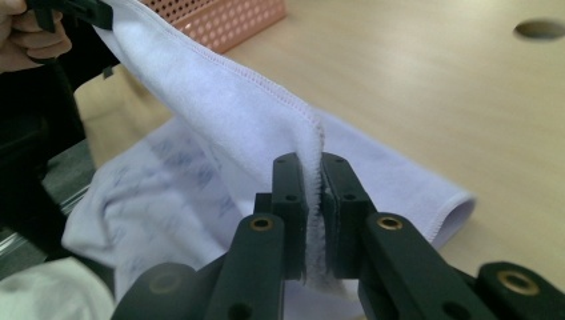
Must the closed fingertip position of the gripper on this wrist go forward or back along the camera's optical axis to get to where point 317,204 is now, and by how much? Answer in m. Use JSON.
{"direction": "back", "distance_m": 0.020}

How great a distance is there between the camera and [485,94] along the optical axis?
29.4 centimetres

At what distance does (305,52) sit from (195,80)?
0.974 feet

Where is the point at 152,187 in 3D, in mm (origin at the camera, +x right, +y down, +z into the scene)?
(-143, 30, 321)

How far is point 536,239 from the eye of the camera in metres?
0.20

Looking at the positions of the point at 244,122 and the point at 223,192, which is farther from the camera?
the point at 223,192

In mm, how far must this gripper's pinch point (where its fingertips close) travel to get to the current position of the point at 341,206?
38

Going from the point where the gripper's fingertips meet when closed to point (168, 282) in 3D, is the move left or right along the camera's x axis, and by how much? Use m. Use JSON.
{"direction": "left", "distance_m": 0.031}

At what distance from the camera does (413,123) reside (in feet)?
0.96

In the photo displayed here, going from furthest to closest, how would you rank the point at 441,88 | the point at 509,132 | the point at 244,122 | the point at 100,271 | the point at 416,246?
the point at 100,271
the point at 441,88
the point at 509,132
the point at 244,122
the point at 416,246

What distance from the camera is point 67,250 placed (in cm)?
40.7

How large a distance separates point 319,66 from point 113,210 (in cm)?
31.1

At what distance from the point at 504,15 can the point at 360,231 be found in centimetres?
44.6

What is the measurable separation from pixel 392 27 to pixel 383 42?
3.8 cm

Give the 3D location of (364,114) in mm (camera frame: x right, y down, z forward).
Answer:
(92, -52, 319)

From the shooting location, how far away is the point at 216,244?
255 millimetres

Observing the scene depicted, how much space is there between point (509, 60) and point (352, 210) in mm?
356

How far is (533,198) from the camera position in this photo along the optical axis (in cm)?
21.8

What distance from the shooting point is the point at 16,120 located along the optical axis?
0.43 meters

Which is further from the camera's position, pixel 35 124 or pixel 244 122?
pixel 35 124

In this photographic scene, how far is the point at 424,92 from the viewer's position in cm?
31.7

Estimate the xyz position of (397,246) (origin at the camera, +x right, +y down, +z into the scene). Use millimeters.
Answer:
(24, 18, 60)

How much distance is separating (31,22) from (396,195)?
15.50 inches

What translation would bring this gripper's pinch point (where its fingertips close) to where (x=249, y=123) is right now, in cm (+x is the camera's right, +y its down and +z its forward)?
(-2.2, -2.4, 1.0)

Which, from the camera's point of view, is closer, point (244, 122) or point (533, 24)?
point (244, 122)

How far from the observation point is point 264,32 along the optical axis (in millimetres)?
509

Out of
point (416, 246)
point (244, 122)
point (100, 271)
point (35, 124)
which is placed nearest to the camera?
point (416, 246)
